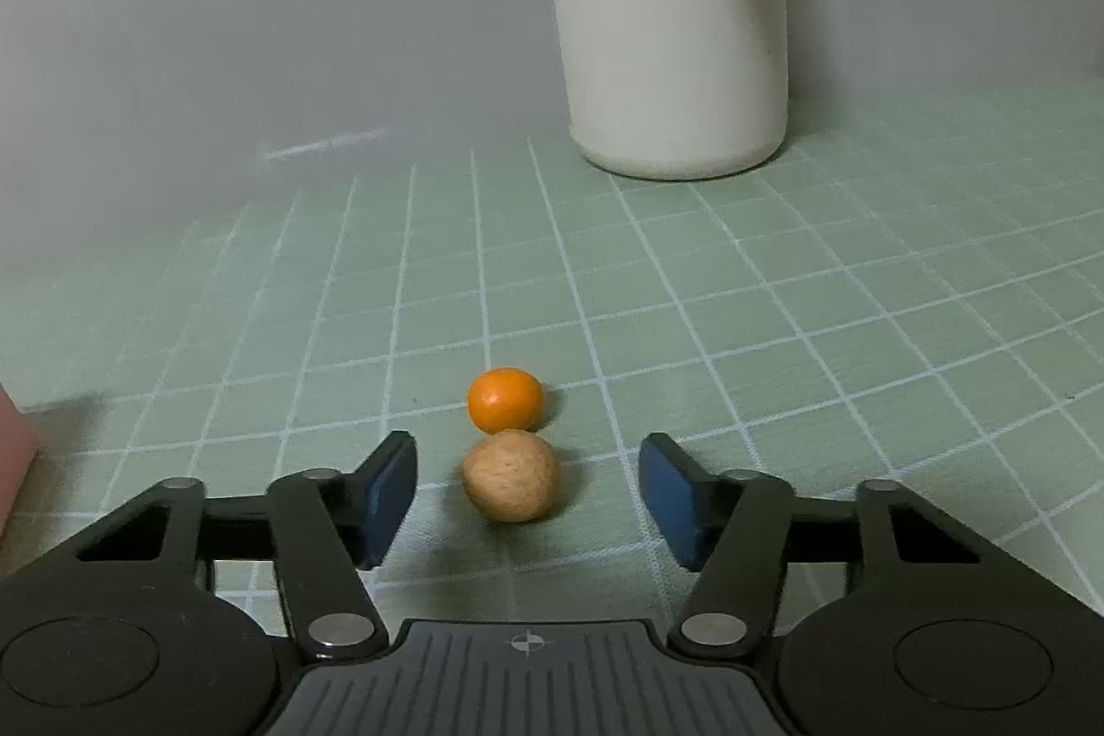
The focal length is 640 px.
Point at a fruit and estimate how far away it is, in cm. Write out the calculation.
Position in the image: (502, 398)
Opposite edges: (466, 403), (543, 396)
Size in pixels = sqrt((543 - 466)**2 + (403 - 396)**2) = 77 px
True size ~ 2.4 cm
Depth = focal length * true size / size in pixels = 640 * 2.4 / 77 = 19.9 cm
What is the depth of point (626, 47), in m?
0.300
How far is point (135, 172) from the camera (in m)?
0.440
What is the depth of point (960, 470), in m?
0.153
